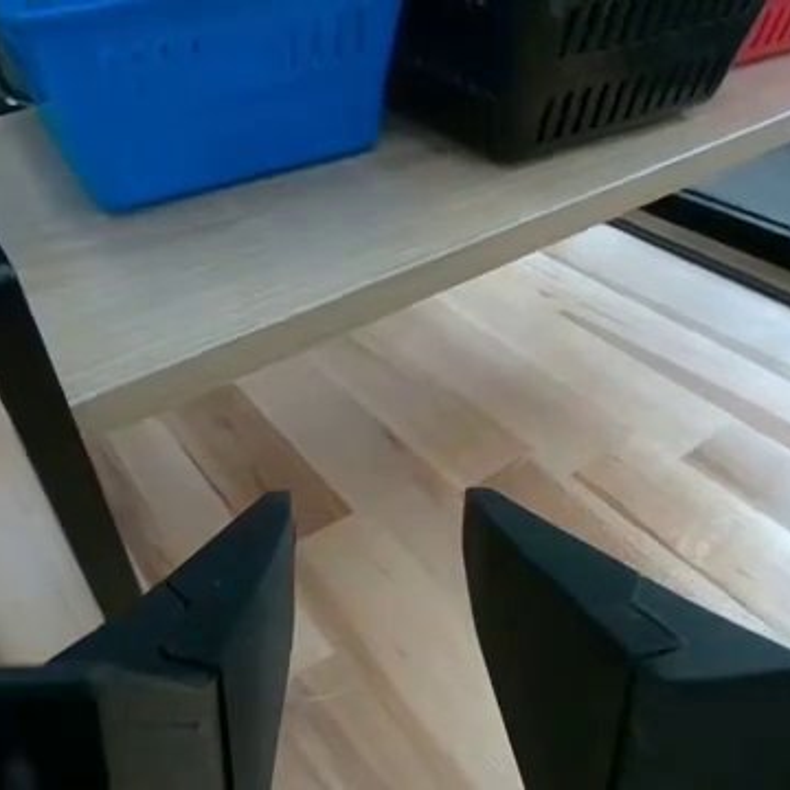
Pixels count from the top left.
(1) Which way should you move, and how far in each direction, so you point directly at the black basket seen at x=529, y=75?
A: 45 millimetres to the left, 70 millimetres up
B: 45 millimetres to the right, 70 millimetres down
C: 45 millimetres to the left, 70 millimetres down
D: 45 millimetres to the right, 70 millimetres up
Solution: D
(2) gripper pushed 200 millimetres where it points... still short of the black basket?
A: No
B: Yes
Solution: A
